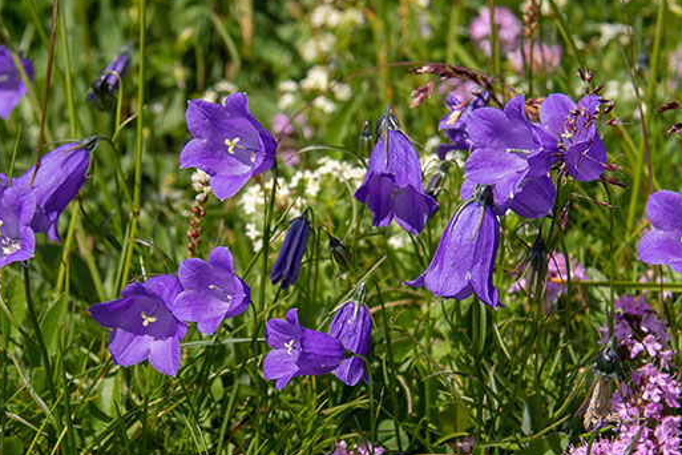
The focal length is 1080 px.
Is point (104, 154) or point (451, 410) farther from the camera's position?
point (104, 154)

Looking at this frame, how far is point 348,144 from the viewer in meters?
3.95

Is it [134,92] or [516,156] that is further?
[134,92]

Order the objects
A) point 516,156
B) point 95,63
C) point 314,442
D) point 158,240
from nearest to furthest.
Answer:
point 516,156 < point 314,442 < point 158,240 < point 95,63

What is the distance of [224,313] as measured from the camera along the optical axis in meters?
2.19

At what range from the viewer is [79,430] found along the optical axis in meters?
2.56

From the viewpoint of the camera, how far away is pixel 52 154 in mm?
2372

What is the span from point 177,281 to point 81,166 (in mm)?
340

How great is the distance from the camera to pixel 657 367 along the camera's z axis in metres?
2.38

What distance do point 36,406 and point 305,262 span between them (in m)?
0.74

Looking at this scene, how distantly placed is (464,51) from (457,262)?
8.49 feet

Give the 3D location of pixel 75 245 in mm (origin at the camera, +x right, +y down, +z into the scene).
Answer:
(-819, 57, 3377)

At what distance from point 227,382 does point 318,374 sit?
0.40m

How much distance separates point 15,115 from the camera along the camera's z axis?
14.0 ft

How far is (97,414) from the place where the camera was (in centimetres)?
258

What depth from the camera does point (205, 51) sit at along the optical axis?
4733 millimetres

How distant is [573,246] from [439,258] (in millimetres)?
1290

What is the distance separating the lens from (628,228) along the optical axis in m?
2.96

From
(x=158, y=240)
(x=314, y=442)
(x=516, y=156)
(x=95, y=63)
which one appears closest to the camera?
(x=516, y=156)

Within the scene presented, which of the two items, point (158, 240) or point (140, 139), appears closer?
point (140, 139)

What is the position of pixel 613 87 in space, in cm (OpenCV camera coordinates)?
(102, -53, 403)

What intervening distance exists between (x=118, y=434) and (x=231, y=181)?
2.19ft

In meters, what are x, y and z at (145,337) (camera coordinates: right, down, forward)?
(-0.42, 0.23, 2.31)
